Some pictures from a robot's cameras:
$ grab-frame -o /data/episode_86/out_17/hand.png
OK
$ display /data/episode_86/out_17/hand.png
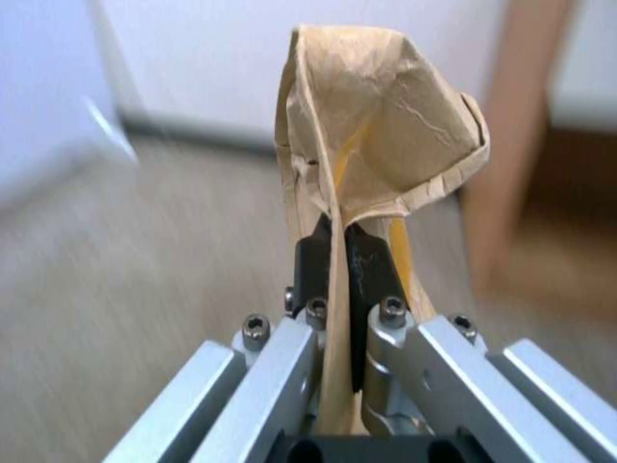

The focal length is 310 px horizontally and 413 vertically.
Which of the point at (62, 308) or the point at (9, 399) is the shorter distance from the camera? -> The point at (9, 399) is closer.
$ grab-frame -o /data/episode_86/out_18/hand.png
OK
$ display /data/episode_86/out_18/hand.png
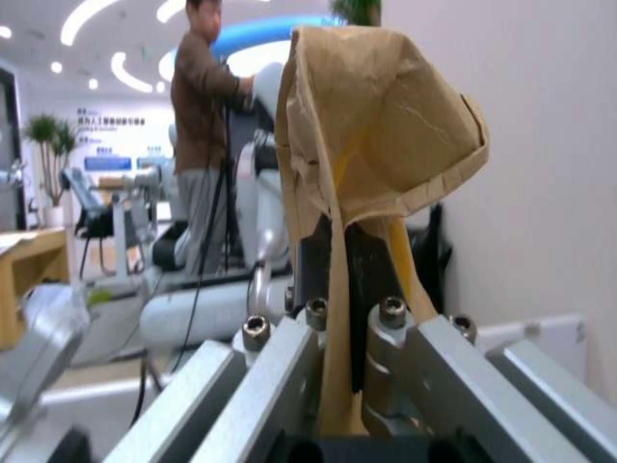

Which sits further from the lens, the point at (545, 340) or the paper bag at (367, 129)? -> The point at (545, 340) is the farther one.
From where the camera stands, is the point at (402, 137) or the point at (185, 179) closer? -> The point at (402, 137).
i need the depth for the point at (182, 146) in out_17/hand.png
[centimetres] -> Depth: 99.4 cm.
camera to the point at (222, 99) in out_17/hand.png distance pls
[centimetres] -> 93.1 cm, roughly.
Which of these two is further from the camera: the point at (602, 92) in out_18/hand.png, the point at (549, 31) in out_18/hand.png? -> The point at (549, 31) in out_18/hand.png is the more distant one.
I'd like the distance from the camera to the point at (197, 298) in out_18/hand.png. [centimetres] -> Close to 107.0 cm.
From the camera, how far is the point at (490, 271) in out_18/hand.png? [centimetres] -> About 110.4 cm from the camera.
